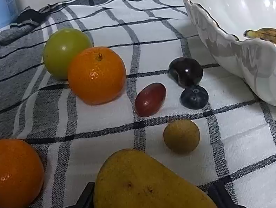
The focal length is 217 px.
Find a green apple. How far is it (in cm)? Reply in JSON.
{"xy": [65, 51], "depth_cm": 16.7}
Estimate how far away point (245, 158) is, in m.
0.14
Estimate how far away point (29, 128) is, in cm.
15.7
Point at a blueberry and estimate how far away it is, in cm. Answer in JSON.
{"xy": [194, 96], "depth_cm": 16.2}
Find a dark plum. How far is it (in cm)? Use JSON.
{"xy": [186, 71], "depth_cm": 17.3}
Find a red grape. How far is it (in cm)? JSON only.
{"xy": [150, 99], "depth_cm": 15.7}
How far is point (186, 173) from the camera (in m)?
0.13
